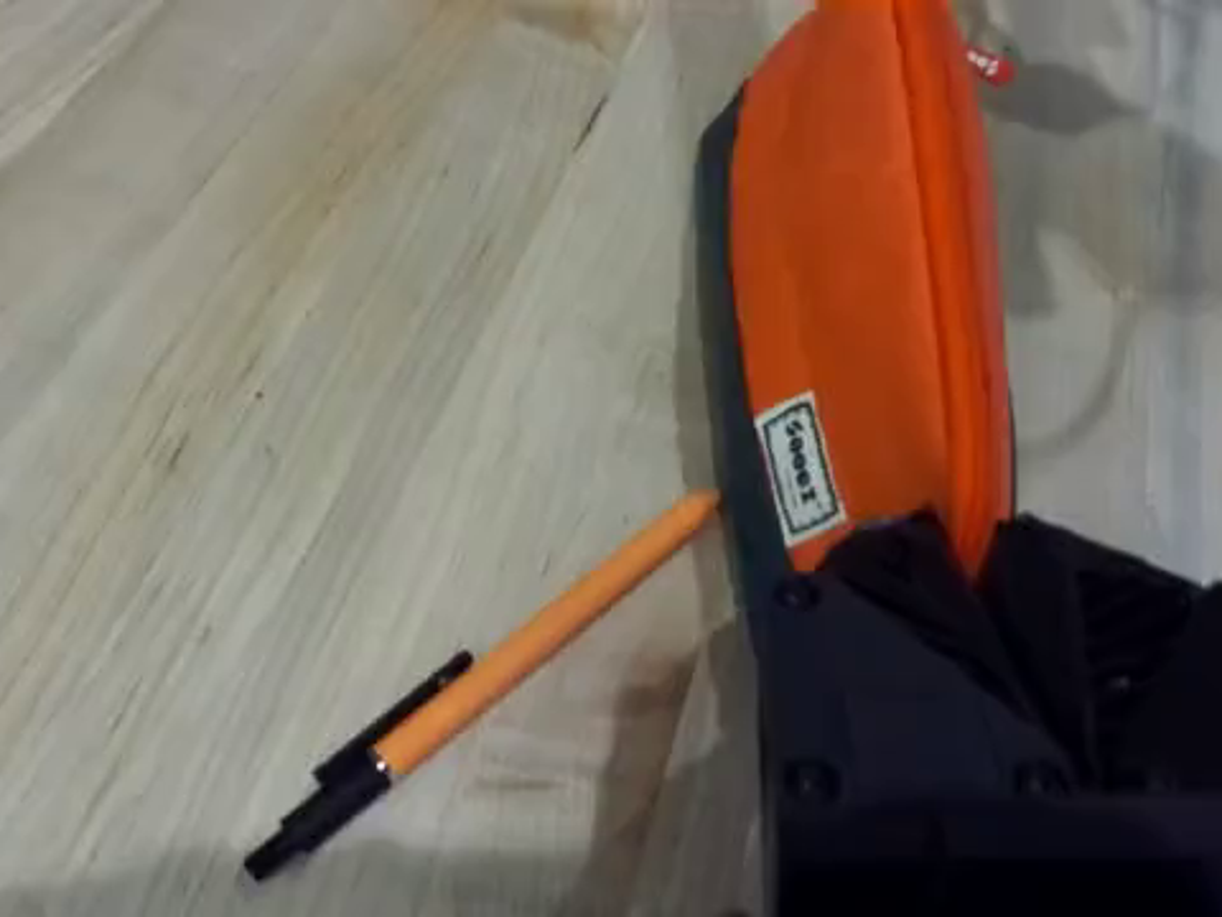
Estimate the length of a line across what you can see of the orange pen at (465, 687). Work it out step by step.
Actual span ~ 14.3 cm
Endpoints: (244, 867), (709, 490)
Span in the image = sqrt((709 - 244)**2 + (867 - 490)**2) = 599 px
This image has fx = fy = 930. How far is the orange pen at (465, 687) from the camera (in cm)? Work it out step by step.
Depth = focal length * actual span / span in the image = 930 * 14.3 / 599 = 22.2 cm
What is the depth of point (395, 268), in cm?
28.0
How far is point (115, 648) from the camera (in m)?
0.216
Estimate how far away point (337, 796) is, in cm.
21.0
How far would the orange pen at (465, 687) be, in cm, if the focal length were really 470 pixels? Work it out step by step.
Depth = focal length * actual span / span in the image = 470 * 14.3 / 599 = 11.2 cm
